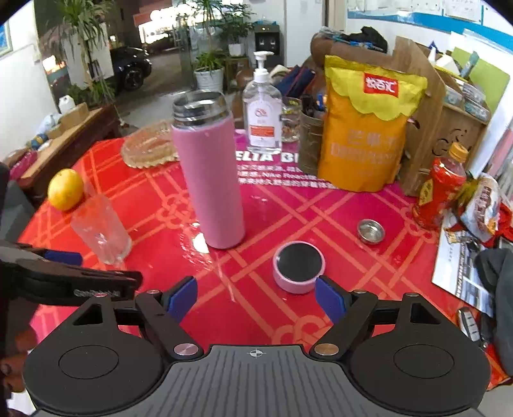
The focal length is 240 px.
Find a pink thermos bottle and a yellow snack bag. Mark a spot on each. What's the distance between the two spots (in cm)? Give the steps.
Pink thermos bottle: pixel (204, 128), depth ≈ 21.1 cm
Yellow snack bag: pixel (371, 102), depth ≈ 30.7 cm
Offset in the image plane ≈ 24.5 cm
Depth offset = 30.7 − 21.1 = 9.6 cm
Straight-line distance = √(offset in the image plane² + depth offset²) = √(24.5² + 9.6²) = 26.3 cm
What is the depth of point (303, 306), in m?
0.292
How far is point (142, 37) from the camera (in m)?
2.610
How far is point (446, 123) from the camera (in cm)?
29.0
